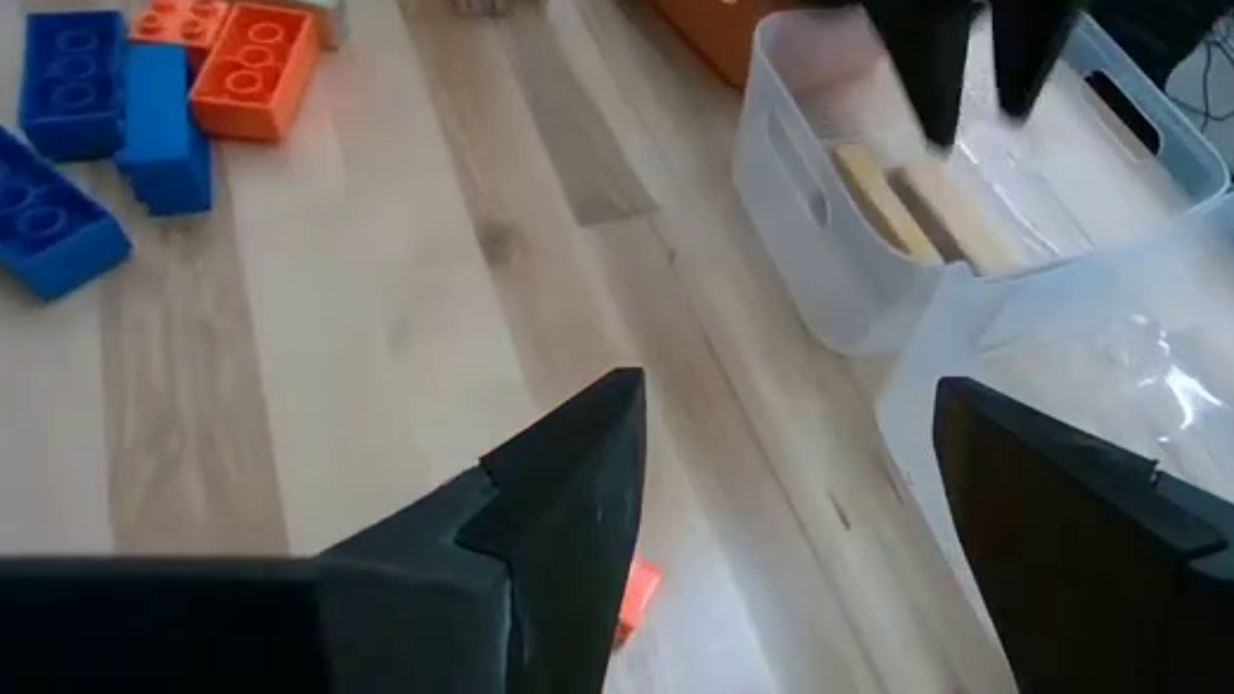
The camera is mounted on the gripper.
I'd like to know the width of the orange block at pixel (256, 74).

Around 1.6 inches.

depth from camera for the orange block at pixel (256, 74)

Around 13.0 inches.

